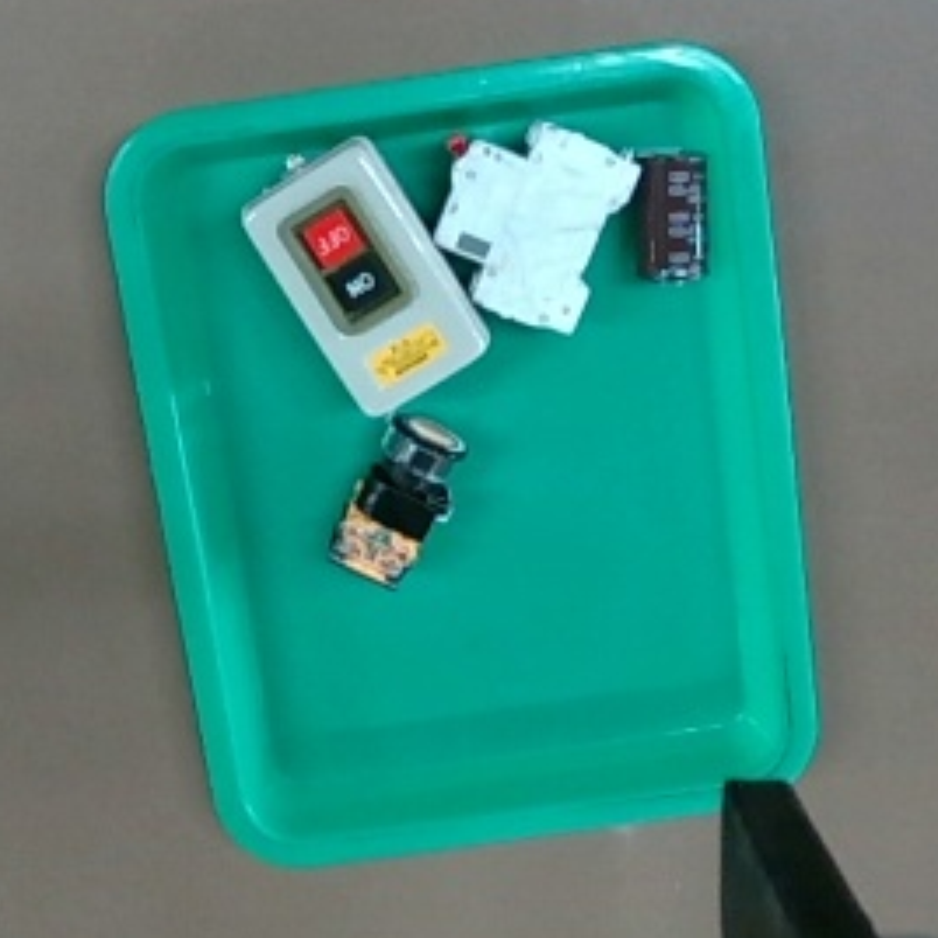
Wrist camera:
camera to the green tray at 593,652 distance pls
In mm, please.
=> 606 millimeters from the camera.
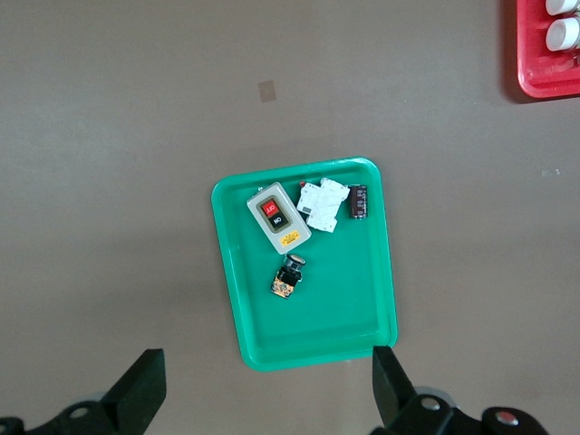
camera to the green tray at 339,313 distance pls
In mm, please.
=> 604 millimeters from the camera.
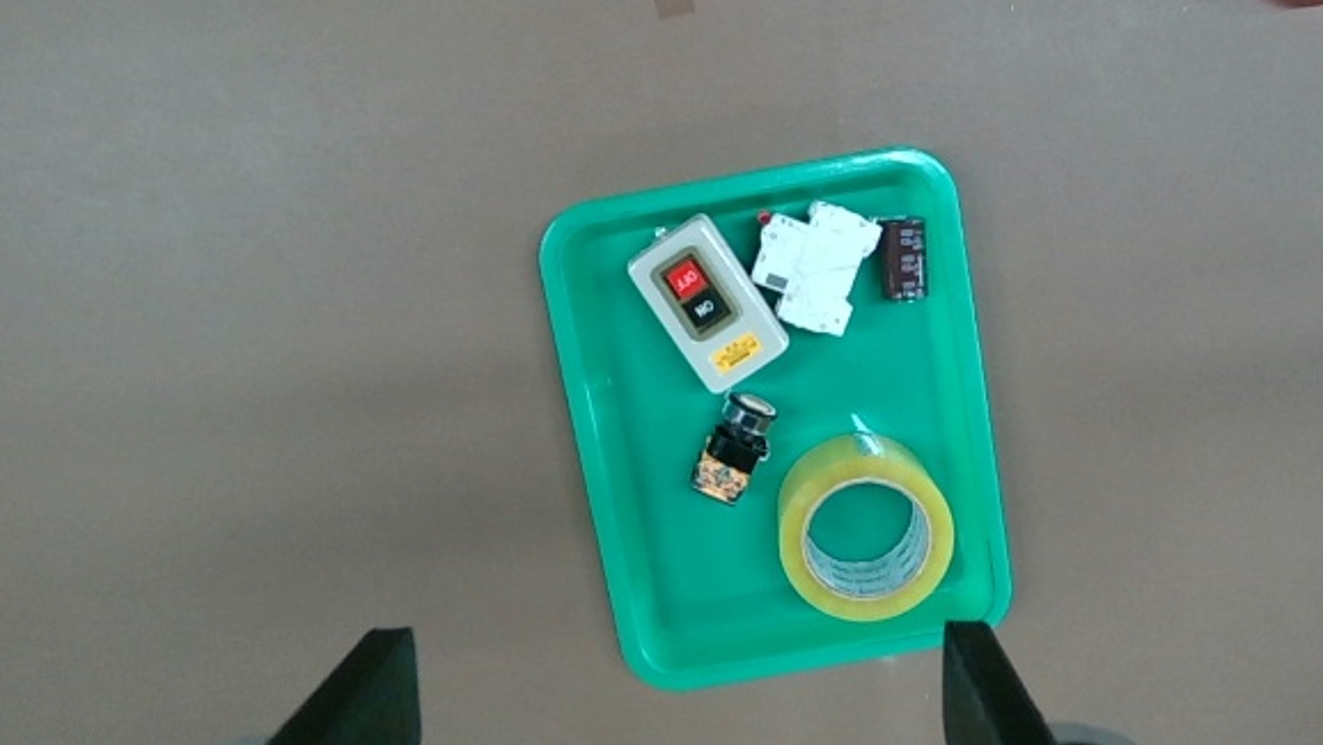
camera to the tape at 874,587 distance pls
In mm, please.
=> 577 millimeters from the camera.
